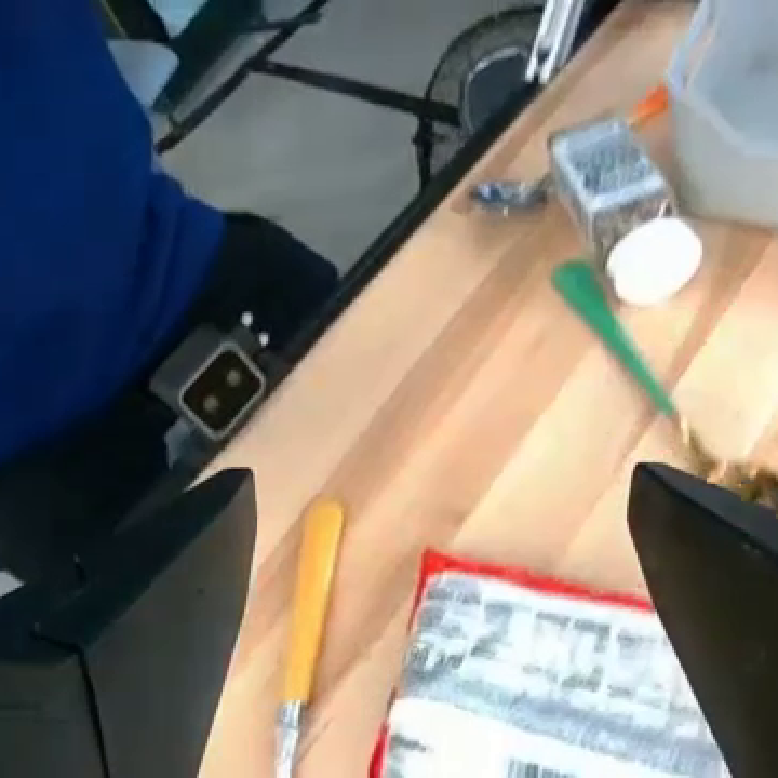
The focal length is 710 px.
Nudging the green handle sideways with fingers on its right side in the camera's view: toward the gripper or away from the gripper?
toward the gripper
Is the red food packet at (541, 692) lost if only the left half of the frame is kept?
yes
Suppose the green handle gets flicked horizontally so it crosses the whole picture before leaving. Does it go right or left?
left
